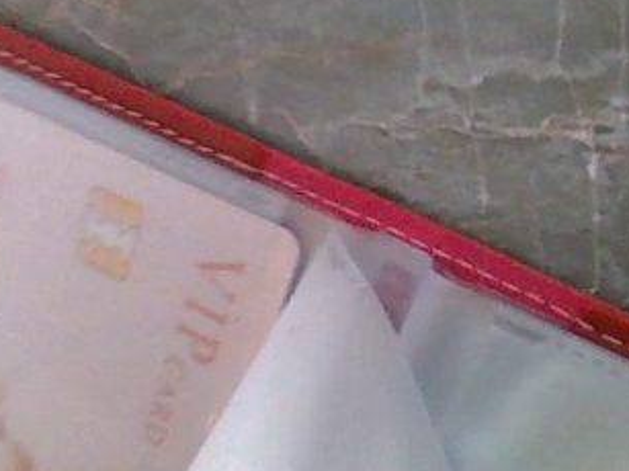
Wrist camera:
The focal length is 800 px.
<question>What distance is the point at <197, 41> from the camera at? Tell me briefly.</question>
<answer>In camera coordinates, the point at <197, 41> has a depth of 10.7 cm.</answer>
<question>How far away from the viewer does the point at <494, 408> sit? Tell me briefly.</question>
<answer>In camera coordinates, the point at <494, 408> has a depth of 9.6 cm.</answer>
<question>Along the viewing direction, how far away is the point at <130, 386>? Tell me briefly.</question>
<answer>Looking through the camera, the point at <130, 386> is about 11.5 cm away.</answer>
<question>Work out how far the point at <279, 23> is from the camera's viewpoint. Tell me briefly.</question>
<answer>Along the camera's viewing axis, the point at <279, 23> is 10.2 cm out.</answer>
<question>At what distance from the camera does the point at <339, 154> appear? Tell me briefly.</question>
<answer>Relative to the camera, the point at <339, 154> sits at a depth of 10.2 cm.</answer>
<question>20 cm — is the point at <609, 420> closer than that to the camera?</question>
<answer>yes</answer>
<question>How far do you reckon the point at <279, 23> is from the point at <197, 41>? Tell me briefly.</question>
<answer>The Euclidean distance from the point at <279, 23> to the point at <197, 41> measures 1.2 cm.</answer>
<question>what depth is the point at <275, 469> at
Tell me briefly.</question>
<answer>The z-distance from the camera to the point at <275, 469> is 10.4 cm.</answer>
